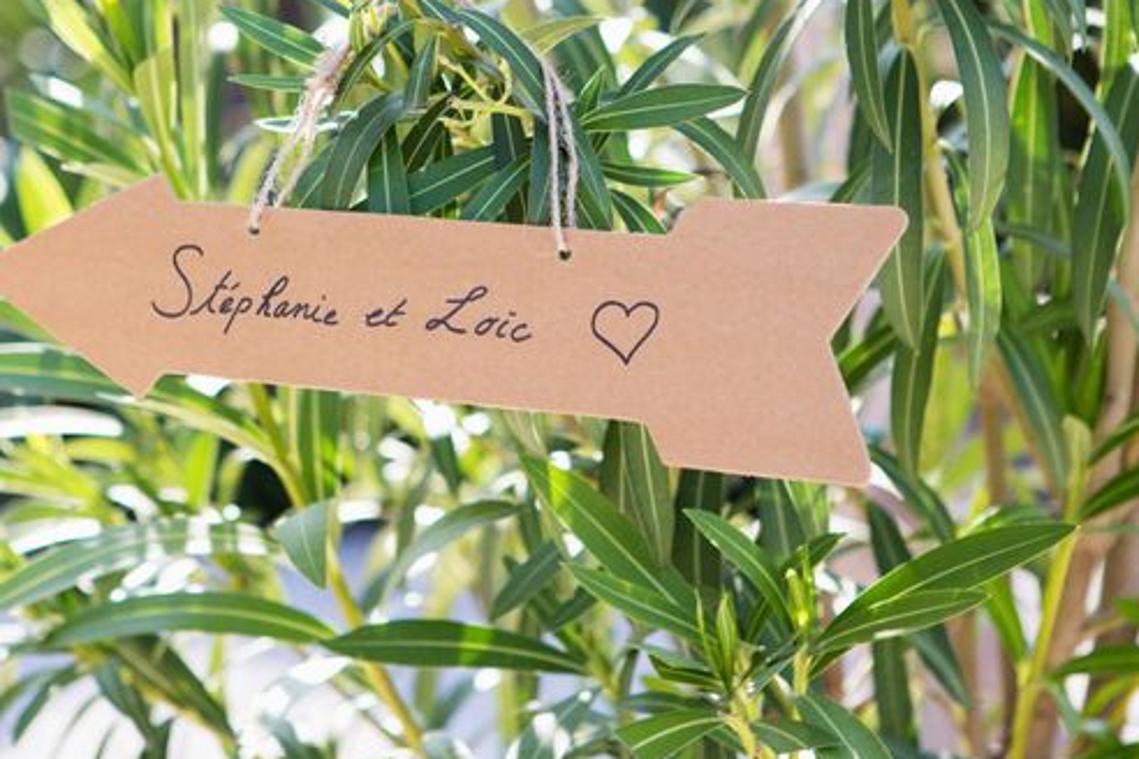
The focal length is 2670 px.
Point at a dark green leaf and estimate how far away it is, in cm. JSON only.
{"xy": [190, 619], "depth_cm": 92.5}
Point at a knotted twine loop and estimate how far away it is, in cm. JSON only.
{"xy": [556, 158], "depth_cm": 69.5}
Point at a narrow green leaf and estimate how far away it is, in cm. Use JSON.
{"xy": [107, 561], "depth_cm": 93.0}
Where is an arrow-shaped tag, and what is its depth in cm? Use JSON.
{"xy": [485, 311], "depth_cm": 71.1}
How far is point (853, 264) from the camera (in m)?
0.687
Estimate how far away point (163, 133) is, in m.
0.910
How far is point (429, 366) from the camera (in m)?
0.715
